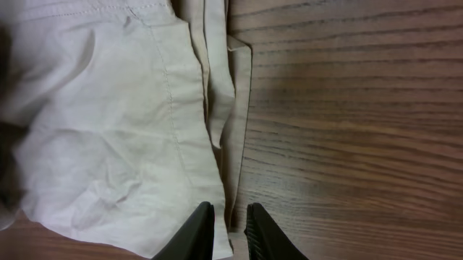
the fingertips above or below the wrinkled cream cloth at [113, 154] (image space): below
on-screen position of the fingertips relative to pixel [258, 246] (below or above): above
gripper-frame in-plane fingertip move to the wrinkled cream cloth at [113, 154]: 4.6 in left / 1.9 in down
